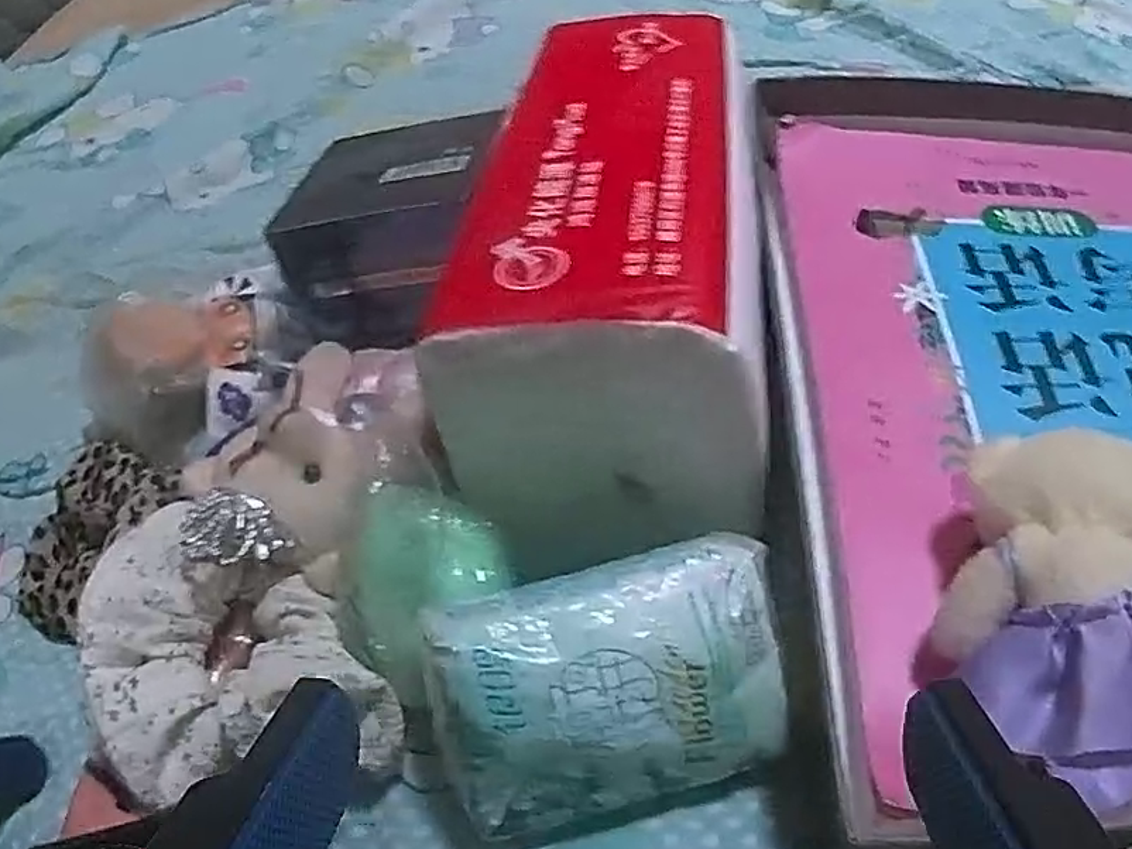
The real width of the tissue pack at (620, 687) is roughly 7.6 cm.
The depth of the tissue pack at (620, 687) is 17.6 cm.
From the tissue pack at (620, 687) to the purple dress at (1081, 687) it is 10.0 cm.
